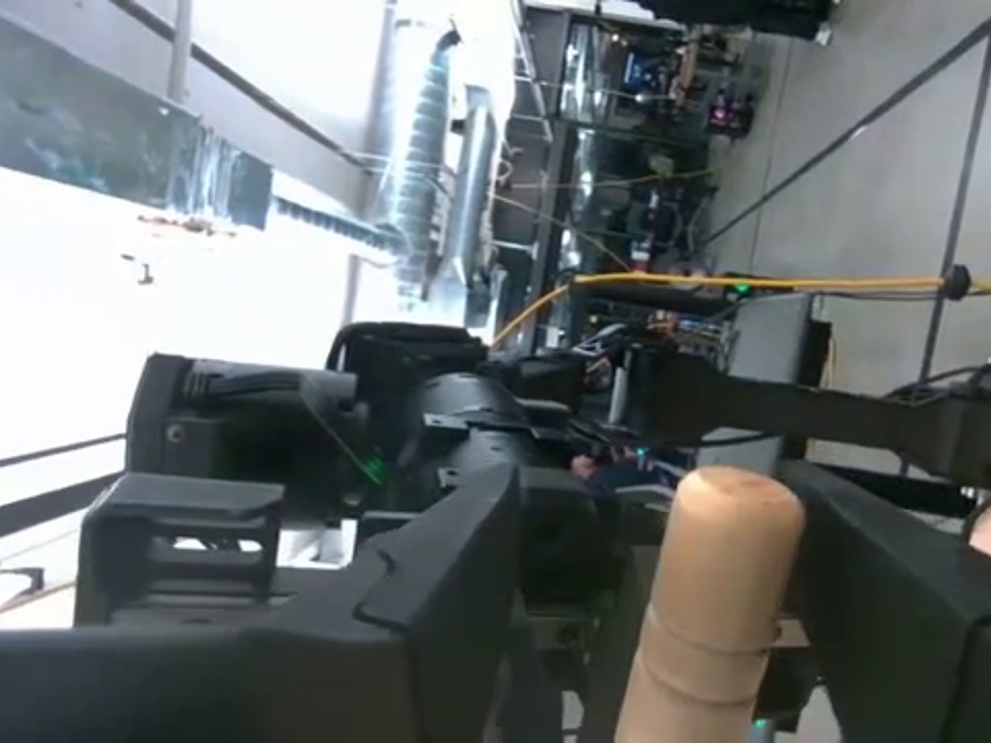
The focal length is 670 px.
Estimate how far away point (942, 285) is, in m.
1.164
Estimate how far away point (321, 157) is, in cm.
403.0
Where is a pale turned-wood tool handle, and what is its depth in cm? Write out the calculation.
Location: (740, 514)
Edge pixels: (651, 598), (775, 630)
Size in the image = √((775 − 651)² + (630 − 598)²) = 128 px
Actual size ≈ 1.7 cm
Depth = focal length × actual size / size in the image = 670 × 1.7 / 128 = 8.9 cm
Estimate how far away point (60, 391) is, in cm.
230.9
